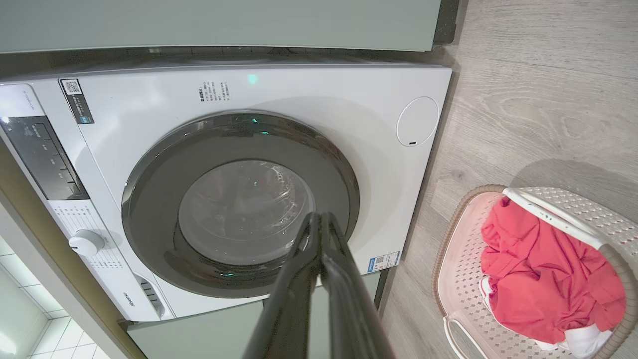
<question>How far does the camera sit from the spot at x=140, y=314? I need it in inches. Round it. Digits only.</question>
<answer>24</answer>
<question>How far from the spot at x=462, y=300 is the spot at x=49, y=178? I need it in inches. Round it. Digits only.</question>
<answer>31</answer>
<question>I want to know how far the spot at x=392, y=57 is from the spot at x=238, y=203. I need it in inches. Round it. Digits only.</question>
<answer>19</answer>
